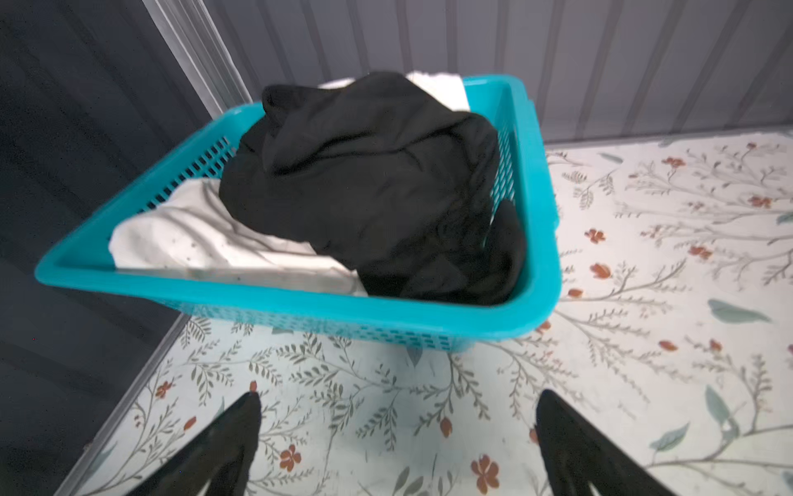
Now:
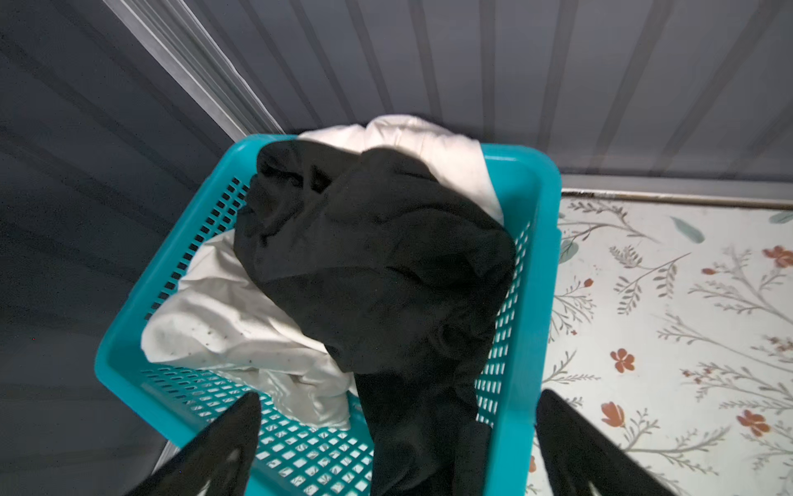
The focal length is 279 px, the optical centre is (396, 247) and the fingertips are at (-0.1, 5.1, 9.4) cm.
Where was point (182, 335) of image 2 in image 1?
[159, 247]
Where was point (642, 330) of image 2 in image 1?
[601, 215]
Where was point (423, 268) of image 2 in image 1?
[422, 150]
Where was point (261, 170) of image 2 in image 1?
[267, 103]
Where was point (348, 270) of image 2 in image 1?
[355, 157]
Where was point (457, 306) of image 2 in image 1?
[456, 193]
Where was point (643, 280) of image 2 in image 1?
[591, 187]
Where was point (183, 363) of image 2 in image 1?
[158, 273]
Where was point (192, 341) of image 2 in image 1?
[170, 255]
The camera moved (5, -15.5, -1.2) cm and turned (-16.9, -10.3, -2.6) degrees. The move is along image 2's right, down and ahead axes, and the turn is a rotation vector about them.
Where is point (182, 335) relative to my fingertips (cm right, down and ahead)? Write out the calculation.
In image 1: (159, 247)
Lens distortion: small
With the camera's turn undone = (159, 247) rotated by (16.9, 10.3, 2.6) degrees = (228, 158)
Shift in y = 158 - 335 = -177 px
Pixels from centre = 158 - 247 = -89 px
Depth = (focal length × move down - pixels from centre × move ahead) / shift = (279 × (-15.5) - (-89) × (-1.2)) / (-177) = (-4324.5 - 106.8) / (-177) = -4431.3 / (-177) = 25.0 cm
Right of the camera ≈ -19.3 cm
Down from the camera ≈ 7.4 cm
From the fingertips = (right, down, depth) - fingertips = (-19.3, 7.4, 25.0) - (-0.1, 5.1, 9.4) = (-19.2, 2.3, 15.6) cm
Between the fingers? no
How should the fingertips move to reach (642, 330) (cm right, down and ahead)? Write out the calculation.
In image 1: (601, 215)
Lens distortion: small
With the camera's turn undone = (601, 215) rotated by (16.9, 10.3, 2.6) degrees = (719, 125)
Shift in y = 125 - 330 = -205 px
Pixels from centre = 125 - 247 = -122 px
Depth = (focal length × move down - pixels from centre × move ahead) / shift = (279 × (-15.5) - (-122) × (-1.2)) / (-205) = (-4324.5 - 146.4) / (-205) = -4470.9 / (-205) = 21.8 cm
Right of the camera ≈ 19.3 cm
Down from the camera ≈ 6.0 cm
From the fingertips = (right, down, depth) - fingertips = (19.3, 6.0, 21.8) - (-0.1, 5.1, 9.4) = (19.4, 0.9, 12.4) cm
Between the fingers? no
